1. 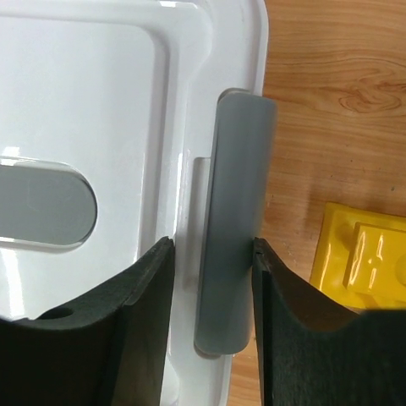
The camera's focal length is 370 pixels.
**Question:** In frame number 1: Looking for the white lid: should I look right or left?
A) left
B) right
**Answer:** A

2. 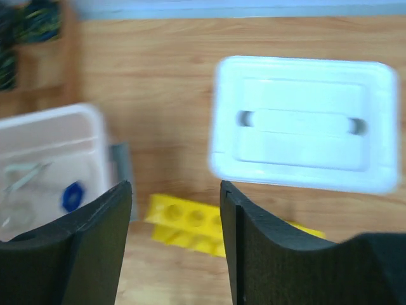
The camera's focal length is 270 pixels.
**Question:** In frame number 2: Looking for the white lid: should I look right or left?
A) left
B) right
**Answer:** B

